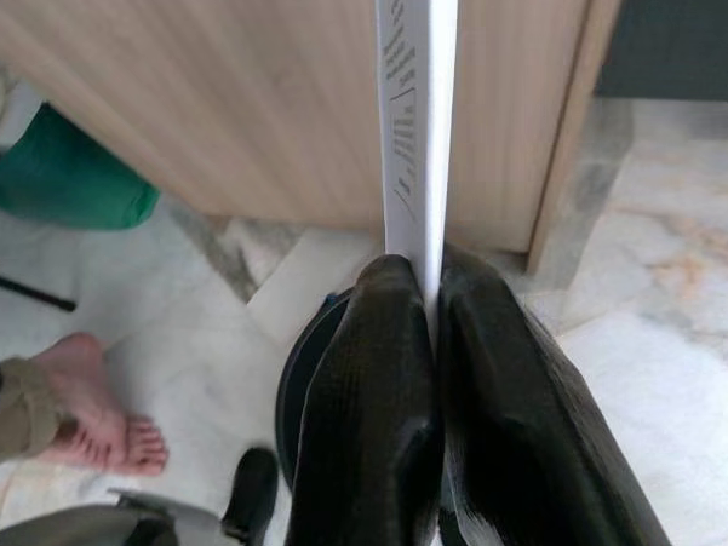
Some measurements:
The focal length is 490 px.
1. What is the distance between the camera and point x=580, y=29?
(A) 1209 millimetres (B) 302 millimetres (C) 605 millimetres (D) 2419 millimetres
B
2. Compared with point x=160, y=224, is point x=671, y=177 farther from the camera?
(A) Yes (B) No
B
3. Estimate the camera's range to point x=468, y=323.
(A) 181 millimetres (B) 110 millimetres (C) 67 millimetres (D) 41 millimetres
C
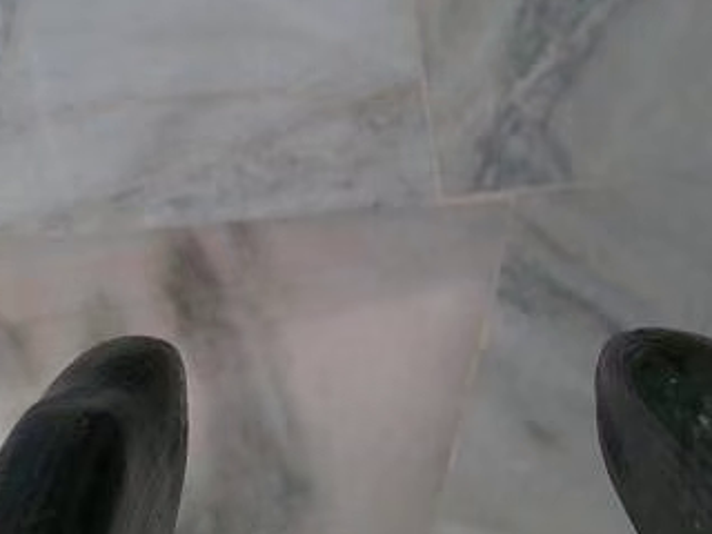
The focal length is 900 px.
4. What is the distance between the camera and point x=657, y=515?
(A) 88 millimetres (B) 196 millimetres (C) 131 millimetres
A
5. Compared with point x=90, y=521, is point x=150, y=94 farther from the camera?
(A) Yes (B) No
A
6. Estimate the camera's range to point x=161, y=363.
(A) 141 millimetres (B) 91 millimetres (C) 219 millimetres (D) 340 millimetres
B
